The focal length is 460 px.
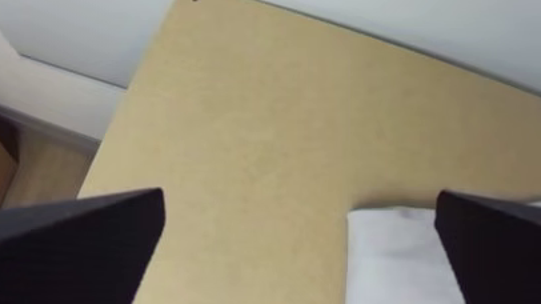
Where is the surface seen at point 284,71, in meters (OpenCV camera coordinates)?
(0.016, -0.093, 0.525)

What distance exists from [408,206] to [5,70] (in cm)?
97.6

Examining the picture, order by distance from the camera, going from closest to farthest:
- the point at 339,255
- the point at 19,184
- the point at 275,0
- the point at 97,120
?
the point at 339,255 → the point at 275,0 → the point at 97,120 → the point at 19,184

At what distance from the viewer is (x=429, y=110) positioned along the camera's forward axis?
532 millimetres

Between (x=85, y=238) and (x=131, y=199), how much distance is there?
19mm

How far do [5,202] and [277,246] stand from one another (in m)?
1.138

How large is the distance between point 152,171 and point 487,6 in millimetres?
420

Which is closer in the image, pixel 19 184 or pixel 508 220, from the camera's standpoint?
pixel 508 220

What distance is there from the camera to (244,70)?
518 mm

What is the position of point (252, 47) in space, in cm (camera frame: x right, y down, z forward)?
(-2.2, -12.2, 53.2)

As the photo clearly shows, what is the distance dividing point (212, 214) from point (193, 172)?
0.047 metres

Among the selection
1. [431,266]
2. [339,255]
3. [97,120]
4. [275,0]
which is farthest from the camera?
[97,120]

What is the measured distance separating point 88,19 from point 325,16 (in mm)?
403

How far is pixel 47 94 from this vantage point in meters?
1.034

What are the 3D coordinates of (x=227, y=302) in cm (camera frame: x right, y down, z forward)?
(-4.1, 14.1, 41.5)

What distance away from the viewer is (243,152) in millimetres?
477

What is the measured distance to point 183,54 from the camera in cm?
51.5

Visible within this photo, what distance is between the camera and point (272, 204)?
0.460m

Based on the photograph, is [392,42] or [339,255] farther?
[392,42]

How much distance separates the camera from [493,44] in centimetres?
53.5

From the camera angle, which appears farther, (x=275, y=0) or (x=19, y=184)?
(x=19, y=184)

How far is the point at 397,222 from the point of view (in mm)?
425

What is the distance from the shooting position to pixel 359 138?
0.504 meters
